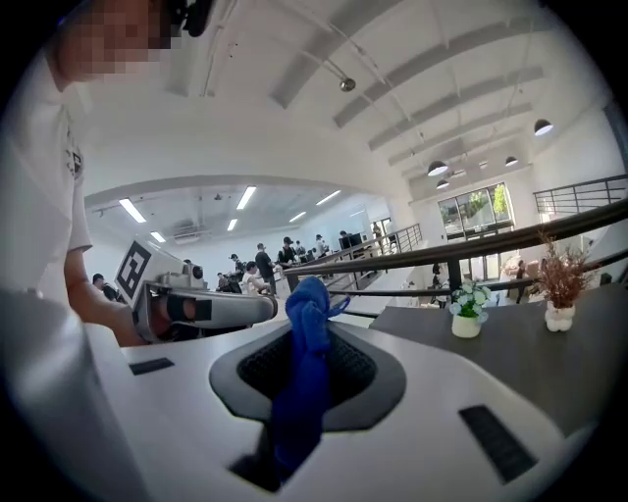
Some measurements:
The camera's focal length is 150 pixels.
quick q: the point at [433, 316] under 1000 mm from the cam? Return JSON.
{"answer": true}
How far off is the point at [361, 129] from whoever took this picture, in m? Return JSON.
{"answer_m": 3.171}
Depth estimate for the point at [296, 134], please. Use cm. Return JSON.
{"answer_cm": 209.1}
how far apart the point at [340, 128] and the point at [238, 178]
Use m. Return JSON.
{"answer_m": 2.894}
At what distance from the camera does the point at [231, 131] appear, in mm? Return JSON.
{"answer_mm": 1409}
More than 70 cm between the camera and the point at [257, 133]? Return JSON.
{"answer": true}
